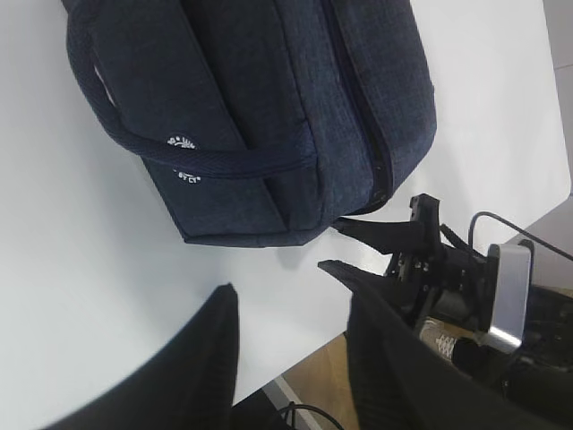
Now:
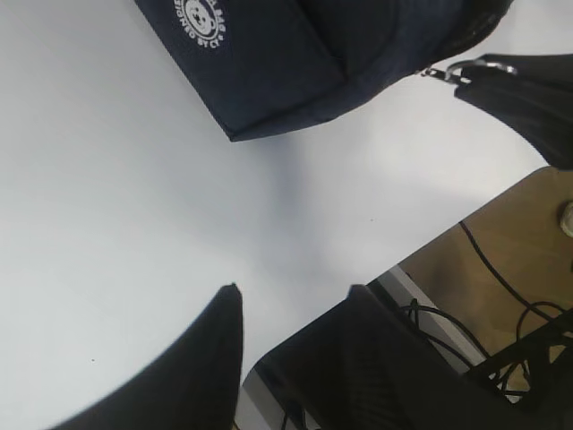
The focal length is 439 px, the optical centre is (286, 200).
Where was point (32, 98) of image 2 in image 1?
[17, 181]
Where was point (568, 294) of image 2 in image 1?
hidden
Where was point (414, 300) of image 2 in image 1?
[291, 402]
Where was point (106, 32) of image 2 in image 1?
[98, 137]
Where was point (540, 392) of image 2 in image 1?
out of view
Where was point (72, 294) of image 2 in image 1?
[5, 371]
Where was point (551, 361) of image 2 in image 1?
out of view
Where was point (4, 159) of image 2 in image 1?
out of view
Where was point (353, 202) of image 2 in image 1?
[272, 303]
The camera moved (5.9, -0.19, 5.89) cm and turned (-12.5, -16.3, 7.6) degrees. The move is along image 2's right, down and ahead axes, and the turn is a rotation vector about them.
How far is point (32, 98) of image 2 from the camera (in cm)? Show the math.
Match in image 1: (17, 181)
Lens distortion: small
Without the rotation = (17, 181) rotated by (12.5, 16.3, -7.6) degrees = (156, 116)
Parallax in x = 156 - 32 = 124 px
Pixels from centre = 156 - 286 = -130 px
Depth = (focal length * move right - pixels from centre * move ahead) / parallax = (439 * 5.9 - (-130) * 5.89) / 124 = (2590.1 - (-765.7)) / 124 = 3355.8 / 124 = 27.1 cm
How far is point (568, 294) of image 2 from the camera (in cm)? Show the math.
Match in image 1: hidden, so can't triangulate
Estimated depth ≈ 132.0 cm
